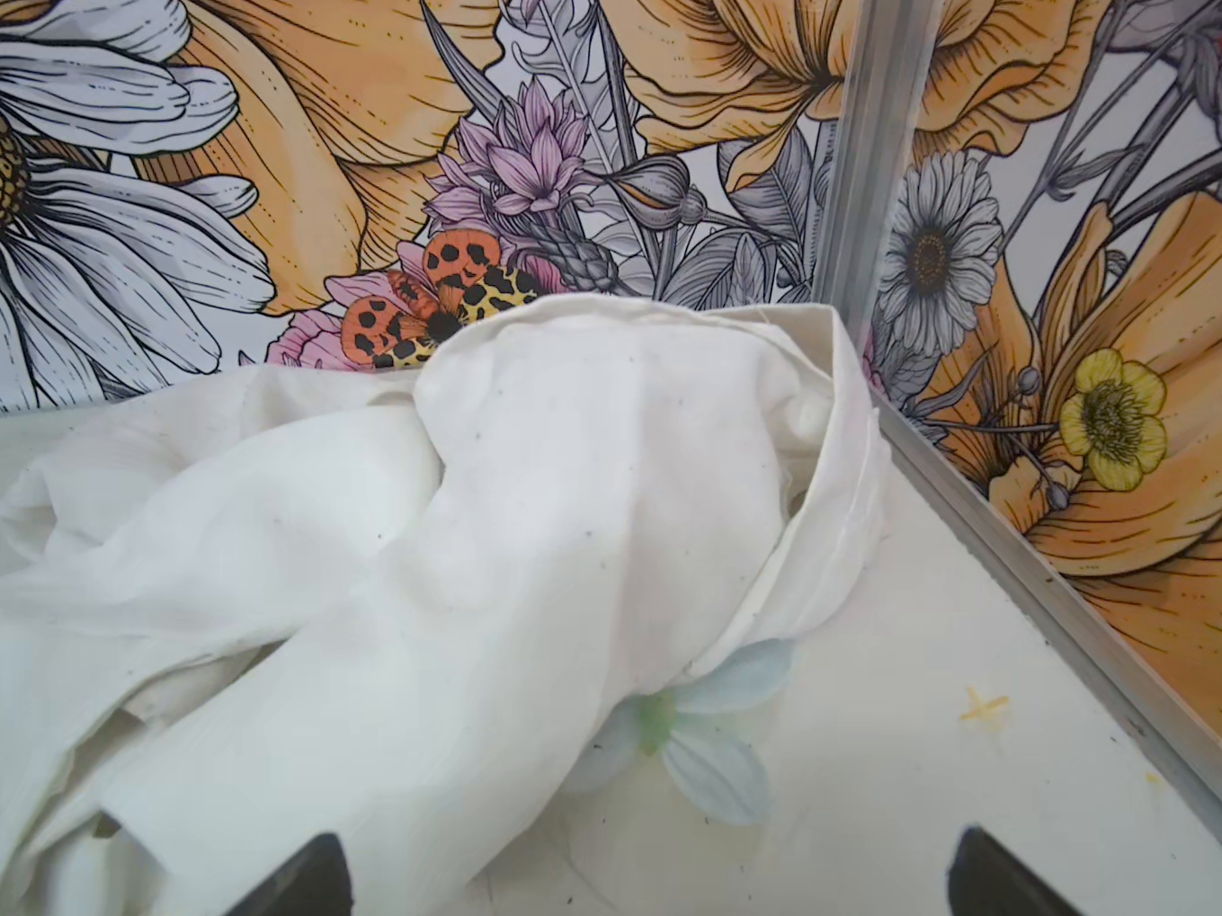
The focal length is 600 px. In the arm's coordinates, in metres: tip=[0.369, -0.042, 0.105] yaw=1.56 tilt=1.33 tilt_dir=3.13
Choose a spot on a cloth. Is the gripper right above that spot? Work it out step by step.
Cloth: pixel (387, 694)
Where the gripper would land: below the picture
Offset right in the picture ≈ -0.054 m
Offset up in the picture ≈ 0.038 m
Picture right, in the arm's axes = (cos(yaw), sin(yaw)) = (cos(1.56), sin(1.56)) = (0.011, 1.000)
Picture up, in the arm's axes = (-sin(yaw), cos(yaw)) = (-1.000, 0.011)
Move = offset right · picture right + offset up · picture up = -0.054 · (0.011, 1.000) + 0.038 · (-1.000, 0.011) = (-0.039, -0.054) m
New position = tip + move = (0.369, -0.042) + (-0.039, -0.054) = (0.330, -0.096) m
Length of the move = √((-0.039)² + (-0.054)²) = 0.067 m
Lined up (within 0.02 m)? 0.067 ≥ 0.02, so no
